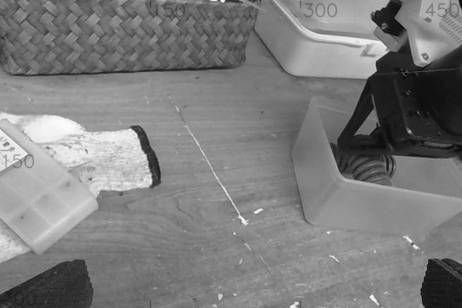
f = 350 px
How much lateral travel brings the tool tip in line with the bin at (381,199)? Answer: right by 103 mm
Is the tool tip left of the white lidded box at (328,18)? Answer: yes
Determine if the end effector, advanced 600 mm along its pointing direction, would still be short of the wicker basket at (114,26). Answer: no
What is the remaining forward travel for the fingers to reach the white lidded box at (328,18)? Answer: 406 mm
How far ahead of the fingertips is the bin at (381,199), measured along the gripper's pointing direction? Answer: 171 mm
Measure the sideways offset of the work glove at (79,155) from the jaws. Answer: left by 139 mm
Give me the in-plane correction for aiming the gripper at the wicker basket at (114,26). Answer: left by 136 mm, up by 40 mm
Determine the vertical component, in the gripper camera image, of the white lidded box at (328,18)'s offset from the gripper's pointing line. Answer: up by 38 mm
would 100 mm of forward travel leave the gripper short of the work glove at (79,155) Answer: yes
